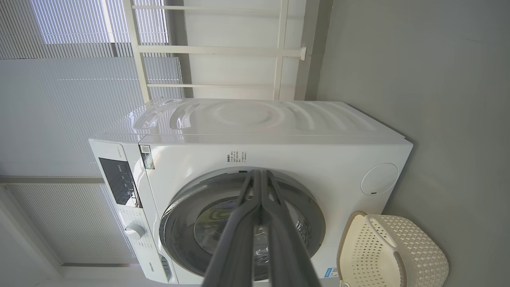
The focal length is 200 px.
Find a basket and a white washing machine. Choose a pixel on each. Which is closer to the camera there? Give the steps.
Basket: at (379, 256), depth ≈ 61.0 cm
White washing machine: at (177, 154), depth ≈ 44.4 cm
Compare the depths: 44.4 < 61.0
Answer: white washing machine
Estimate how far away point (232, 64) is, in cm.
107.8
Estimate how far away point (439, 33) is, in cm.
41.8
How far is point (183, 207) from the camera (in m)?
0.476
